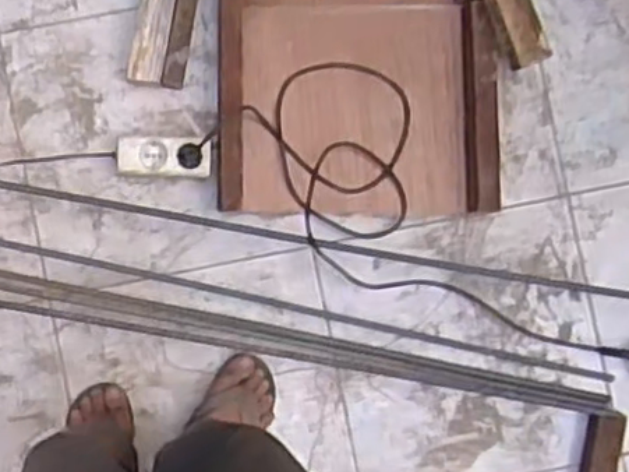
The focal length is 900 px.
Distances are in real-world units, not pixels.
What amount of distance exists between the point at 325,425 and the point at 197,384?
0.671 feet

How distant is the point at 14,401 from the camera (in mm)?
1285

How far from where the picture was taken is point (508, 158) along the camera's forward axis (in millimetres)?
1458

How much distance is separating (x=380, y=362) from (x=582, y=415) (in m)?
0.311

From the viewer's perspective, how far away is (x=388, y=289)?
4.591 feet

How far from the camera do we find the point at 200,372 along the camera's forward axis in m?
1.324

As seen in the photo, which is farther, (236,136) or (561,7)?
(561,7)

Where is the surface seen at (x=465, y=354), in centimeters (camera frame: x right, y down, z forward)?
(22.0, 17.8, 142.0)

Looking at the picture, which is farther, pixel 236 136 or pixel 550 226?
pixel 550 226

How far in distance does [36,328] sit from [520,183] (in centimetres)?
77.1

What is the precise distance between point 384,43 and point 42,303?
0.651 meters

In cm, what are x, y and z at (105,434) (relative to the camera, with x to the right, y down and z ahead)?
(-30.3, 28.8, 127.0)

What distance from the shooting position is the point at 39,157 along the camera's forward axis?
1.300 meters

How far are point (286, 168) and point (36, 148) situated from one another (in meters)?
0.377

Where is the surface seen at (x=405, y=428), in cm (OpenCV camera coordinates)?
(12.9, 28.6, 138.6)

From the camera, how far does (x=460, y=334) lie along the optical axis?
1420mm

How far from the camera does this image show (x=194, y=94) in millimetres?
1343

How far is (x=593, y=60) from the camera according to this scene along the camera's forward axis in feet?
4.872

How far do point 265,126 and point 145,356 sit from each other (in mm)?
388

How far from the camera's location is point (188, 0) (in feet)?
4.448
